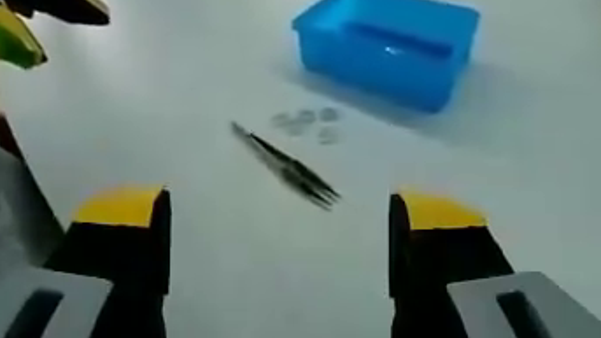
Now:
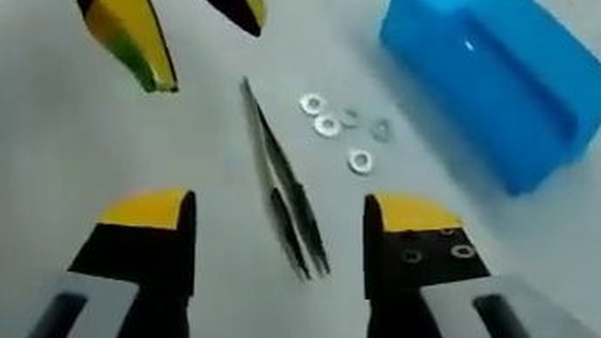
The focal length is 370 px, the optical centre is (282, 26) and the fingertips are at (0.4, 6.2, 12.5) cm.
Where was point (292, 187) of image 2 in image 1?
[293, 163]
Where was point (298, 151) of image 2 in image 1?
[285, 145]
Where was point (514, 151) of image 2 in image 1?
[423, 88]
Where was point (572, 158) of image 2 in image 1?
[459, 71]
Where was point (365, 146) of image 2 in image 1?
[323, 127]
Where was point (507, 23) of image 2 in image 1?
[384, 16]
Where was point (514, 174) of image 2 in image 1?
[429, 101]
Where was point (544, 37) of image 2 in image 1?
[413, 12]
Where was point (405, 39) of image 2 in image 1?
[319, 59]
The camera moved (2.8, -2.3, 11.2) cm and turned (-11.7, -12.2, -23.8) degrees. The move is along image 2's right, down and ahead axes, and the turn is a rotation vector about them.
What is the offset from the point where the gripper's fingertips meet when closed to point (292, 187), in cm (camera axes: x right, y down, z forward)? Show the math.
In image 1: (293, 163)
Lens distortion: small
Without the rotation = (293, 163) rotated by (11.7, 12.2, 23.8) degrees = (329, 94)
Parallax in y = 94 - 187 = -93 px
Pixels from centre = 94 - 26 = 68 px
Depth = (focal length · move down - pixels from centre · move ahead) / parallax = (370 · (-2.3) - 68 · 11.2) / (-93) = (-851 - 761.6) / (-93) = -1612.6 / (-93) = 17.3 cm
Right of the camera ≈ 0.5 cm
Down from the camera ≈ 8.1 cm
Offset = (right, down, depth) - fingertips = (0.5, 8.1, 17.3) - (0.4, 6.2, 12.5) = (0.1, 1.9, 4.8) cm
Between the fingers? no
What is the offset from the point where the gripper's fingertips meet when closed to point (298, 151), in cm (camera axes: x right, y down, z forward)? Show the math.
In image 1: (285, 145)
Lens distortion: small
Without the rotation = (285, 145) rotated by (11.7, 12.2, 23.8) degrees = (329, 76)
Parallax in y = 76 - 151 = -75 px
Pixels from centre = 76 - 26 = 50 px
Depth = (focal length · move down - pixels from centre · move ahead) / parallax = (370 · (-2.3) - 50 · 11.2) / (-75) = (-851 - 560) / (-75) = -1411 / (-75) = 18.8 cm
Right of the camera ≈ 0.9 cm
Down from the camera ≈ 6.6 cm
Offset = (right, down, depth) - fingertips = (0.9, 6.6, 18.8) - (0.4, 6.2, 12.5) = (0.5, 0.4, 6.3) cm
Between the fingers? no
